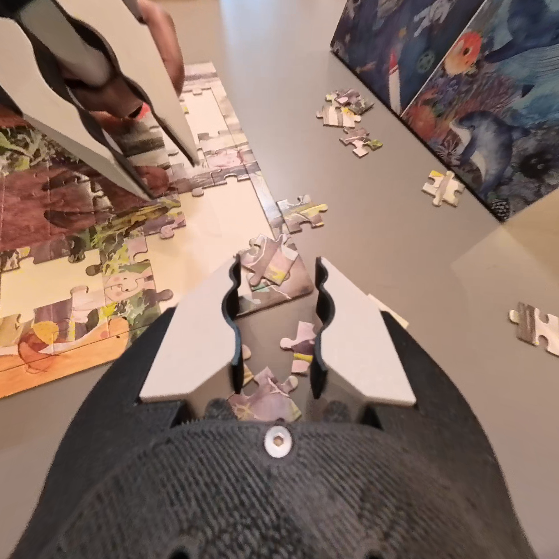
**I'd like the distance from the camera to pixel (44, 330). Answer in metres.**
Its depth is about 0.148 metres.

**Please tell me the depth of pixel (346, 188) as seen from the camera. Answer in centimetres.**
I'd say 21.5 centimetres.

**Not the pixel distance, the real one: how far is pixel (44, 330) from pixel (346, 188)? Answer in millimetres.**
I get 248 millimetres.

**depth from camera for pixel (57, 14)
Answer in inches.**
Looks like 4.9 inches.

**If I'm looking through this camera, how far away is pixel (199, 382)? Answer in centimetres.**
6.5 centimetres, roughly.

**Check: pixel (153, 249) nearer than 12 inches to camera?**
yes

